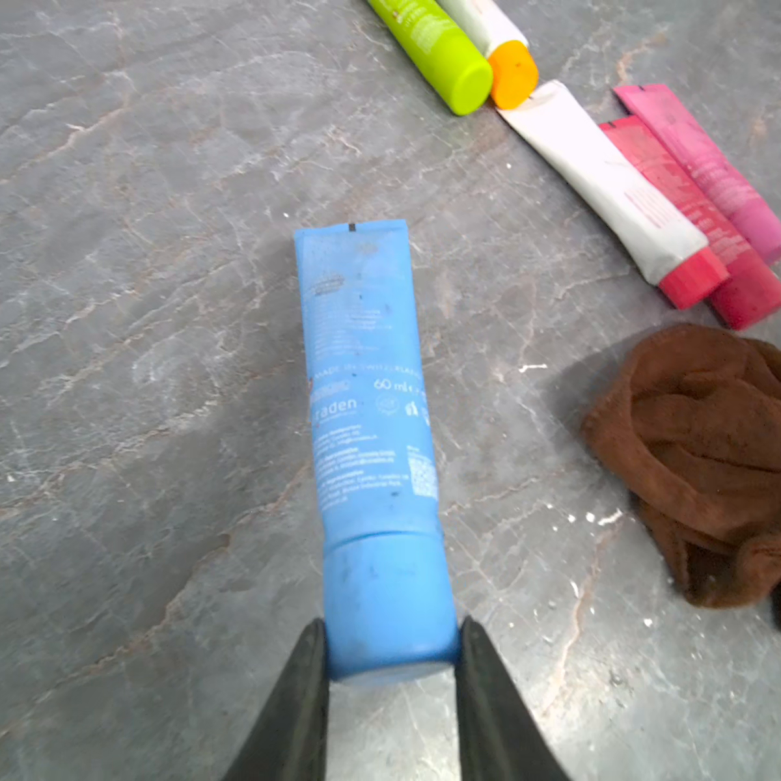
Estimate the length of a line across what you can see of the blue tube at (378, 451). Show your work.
Real span ≈ 2.8 cm
Edges: (314, 458), (432, 447)
Span in pixels = √((432 − 314)² + (458 − 447)²) = 119 px
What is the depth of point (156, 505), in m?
0.166
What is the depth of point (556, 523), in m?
0.195
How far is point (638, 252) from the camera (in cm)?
24.3
